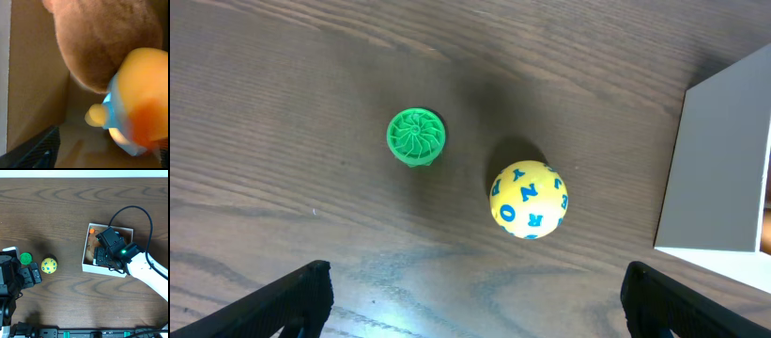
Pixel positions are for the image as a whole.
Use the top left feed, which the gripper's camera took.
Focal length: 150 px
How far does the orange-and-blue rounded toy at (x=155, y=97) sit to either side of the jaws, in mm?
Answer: Measured left/right from the fingertips, the orange-and-blue rounded toy at (x=155, y=97) sits 23 mm to the right.
